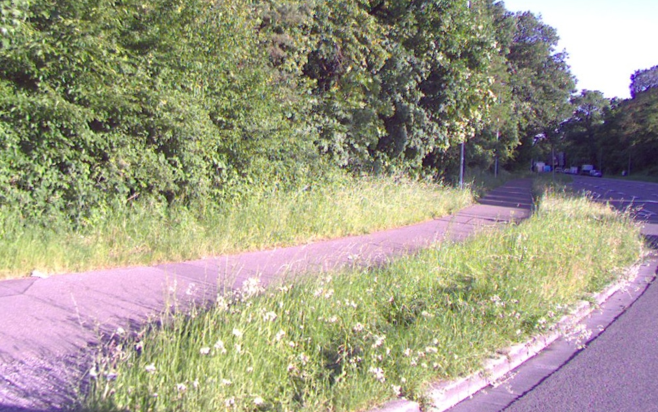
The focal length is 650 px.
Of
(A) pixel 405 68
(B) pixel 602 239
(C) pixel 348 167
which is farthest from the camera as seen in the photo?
(A) pixel 405 68

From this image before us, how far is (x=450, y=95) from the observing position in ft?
71.6

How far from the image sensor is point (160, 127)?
35.0 feet

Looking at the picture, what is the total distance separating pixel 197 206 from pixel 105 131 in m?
2.12

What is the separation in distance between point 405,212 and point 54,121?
9461 mm

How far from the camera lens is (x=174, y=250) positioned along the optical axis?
891 cm

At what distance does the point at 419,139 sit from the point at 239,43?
10705mm

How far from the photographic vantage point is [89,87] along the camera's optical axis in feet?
29.6

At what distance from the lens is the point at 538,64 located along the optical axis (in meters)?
80.9

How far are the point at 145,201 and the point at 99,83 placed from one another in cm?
209

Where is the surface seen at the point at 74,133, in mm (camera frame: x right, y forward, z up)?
(-3891, 9418, 1055)

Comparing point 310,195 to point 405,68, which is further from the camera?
point 405,68

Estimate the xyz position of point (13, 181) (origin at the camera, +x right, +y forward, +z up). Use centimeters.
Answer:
(-491, 944, 35)

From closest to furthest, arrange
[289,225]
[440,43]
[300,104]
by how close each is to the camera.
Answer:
[289,225] < [300,104] < [440,43]

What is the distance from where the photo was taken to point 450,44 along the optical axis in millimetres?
22765

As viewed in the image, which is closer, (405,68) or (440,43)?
(405,68)

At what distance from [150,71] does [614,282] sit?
7.45 m

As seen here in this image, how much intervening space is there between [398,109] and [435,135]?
2080mm

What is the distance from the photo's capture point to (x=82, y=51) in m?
9.63

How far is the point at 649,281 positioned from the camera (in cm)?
1037

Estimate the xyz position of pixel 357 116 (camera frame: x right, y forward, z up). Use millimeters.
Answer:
(784, 19344, 2546)

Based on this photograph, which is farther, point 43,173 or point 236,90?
point 236,90

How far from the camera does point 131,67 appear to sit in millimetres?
9626
